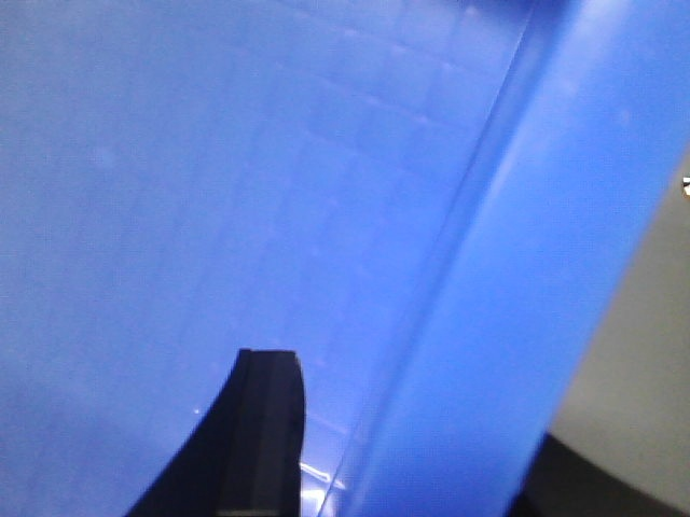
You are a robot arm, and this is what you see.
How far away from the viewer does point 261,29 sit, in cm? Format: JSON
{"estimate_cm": 23.0}
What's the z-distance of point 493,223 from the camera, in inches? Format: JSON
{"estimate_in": 3.2}
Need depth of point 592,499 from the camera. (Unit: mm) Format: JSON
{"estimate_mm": 70}
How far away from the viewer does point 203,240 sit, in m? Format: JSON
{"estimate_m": 0.239}
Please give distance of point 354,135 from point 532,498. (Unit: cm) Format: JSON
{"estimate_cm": 17.8}
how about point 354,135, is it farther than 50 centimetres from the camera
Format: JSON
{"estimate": false}
